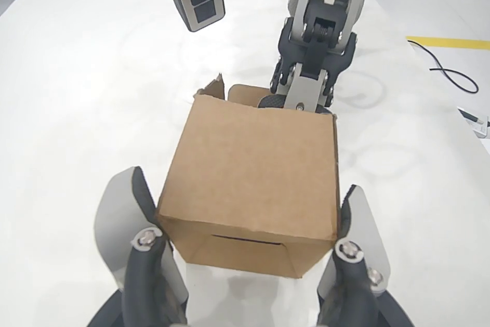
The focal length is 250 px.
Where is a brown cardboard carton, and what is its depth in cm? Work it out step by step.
Location: (250, 196)
Endpoints: (172, 160), (337, 207)
Size in the image = √((337 - 172)² + (207 - 160)²) = 172 px
True size ≈ 7.8 cm
Depth = focal length × true size / size in the image = 250 × 7.8 / 172 = 11.3 cm
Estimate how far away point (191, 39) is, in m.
0.313
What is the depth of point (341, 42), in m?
0.153
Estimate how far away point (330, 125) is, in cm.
13.2
